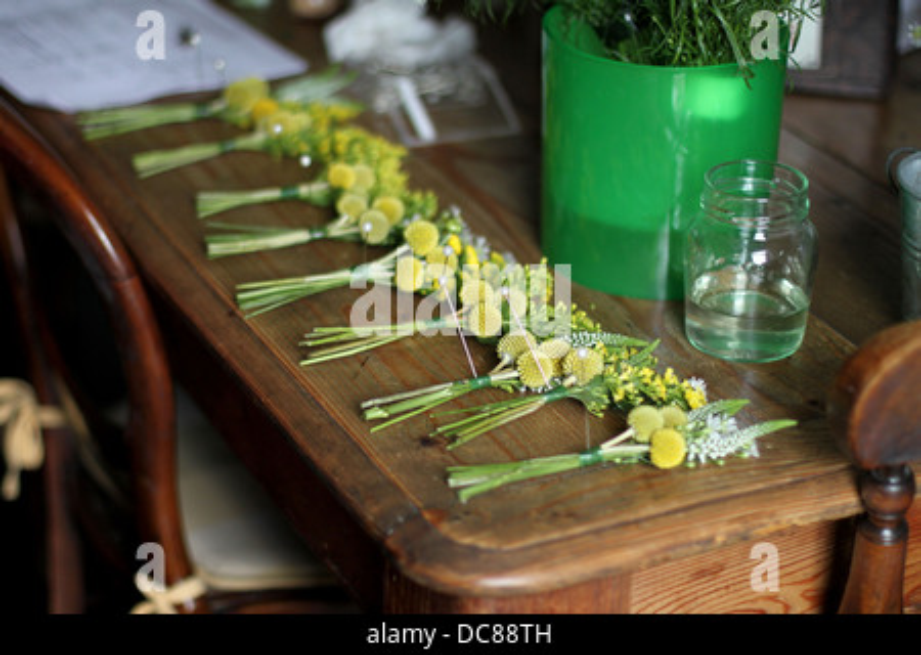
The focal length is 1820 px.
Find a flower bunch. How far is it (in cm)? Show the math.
Position in the image: (637, 445)
Edge pixels: (449, 482), (788, 420)
Apparent span = sqrt((788 - 449)^2 + (482 - 420)^2) = 345 px
True span: about 16.5 cm
Depth = focal length * true span / apparent span = 1820 * 16.5 / 345 = 87.0 cm
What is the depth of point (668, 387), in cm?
91.3
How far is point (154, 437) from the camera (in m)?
1.12
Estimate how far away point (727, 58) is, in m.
0.95
